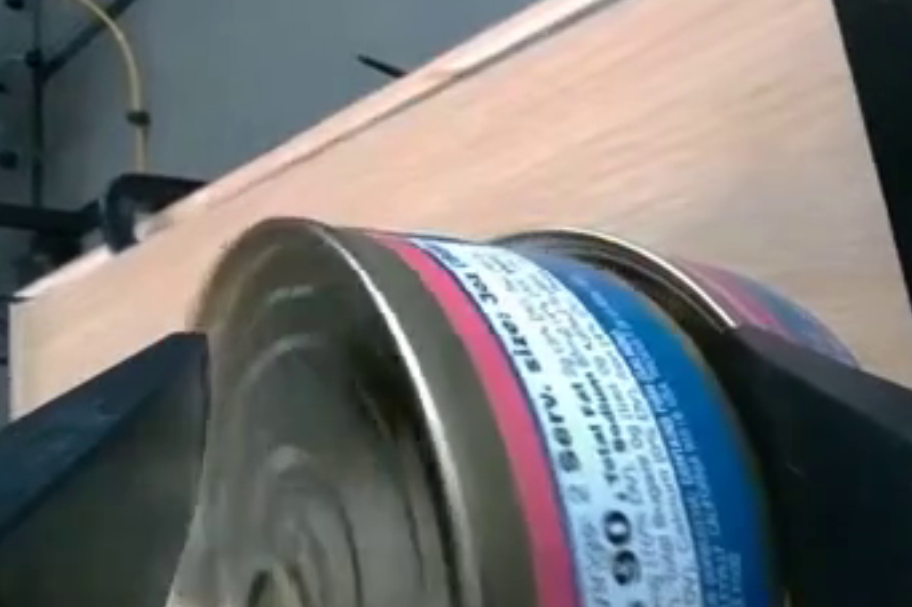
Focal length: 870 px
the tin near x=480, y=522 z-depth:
8 cm.
